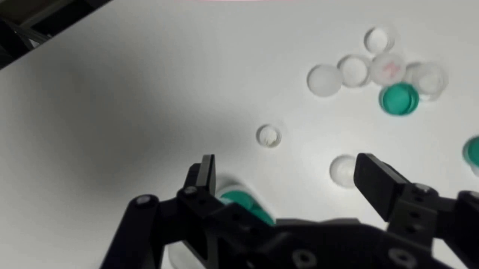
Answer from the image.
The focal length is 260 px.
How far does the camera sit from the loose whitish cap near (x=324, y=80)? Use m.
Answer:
Somewhere near 0.323m.
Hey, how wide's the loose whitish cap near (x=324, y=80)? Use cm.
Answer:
4.5cm
